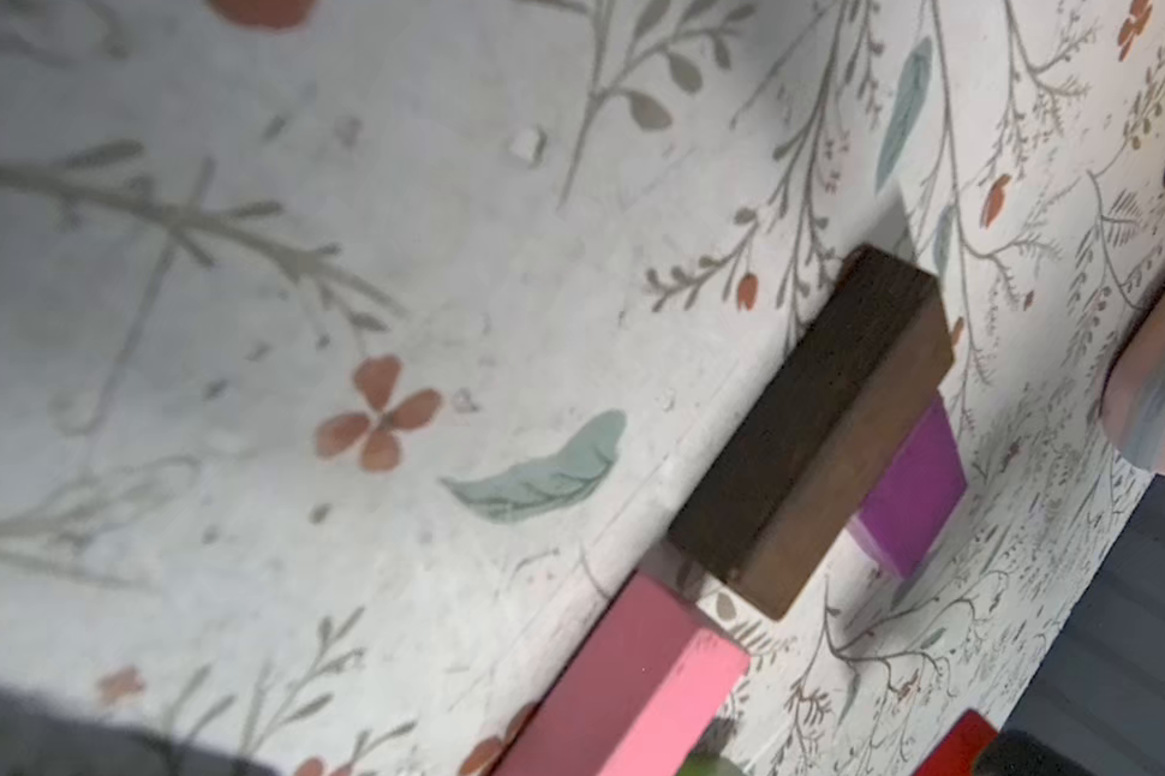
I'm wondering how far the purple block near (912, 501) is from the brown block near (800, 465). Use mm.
59

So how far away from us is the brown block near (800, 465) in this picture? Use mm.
131

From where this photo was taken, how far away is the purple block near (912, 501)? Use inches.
7.1

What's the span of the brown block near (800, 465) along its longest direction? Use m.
0.059

